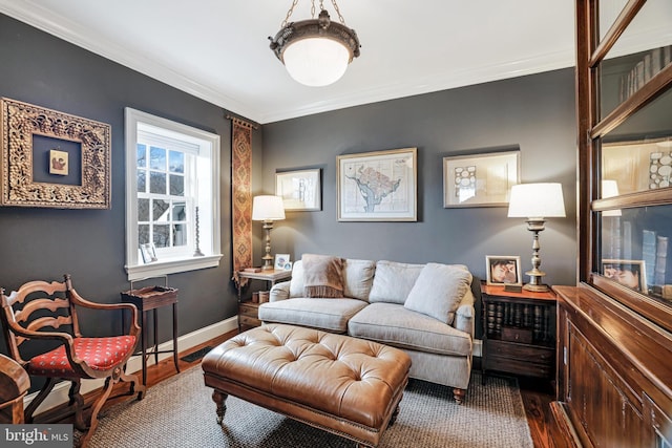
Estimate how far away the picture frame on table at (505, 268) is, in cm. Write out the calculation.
Endpoints: (486, 270), (521, 270)
Actual size ≈ 30.4 cm
Size in the image = 521 - 486 = 35 px
Focal length ≈ 310 px
Depth = focal length × actual size / size in the image = 310 × 30.4 / 35 = 269.3 cm
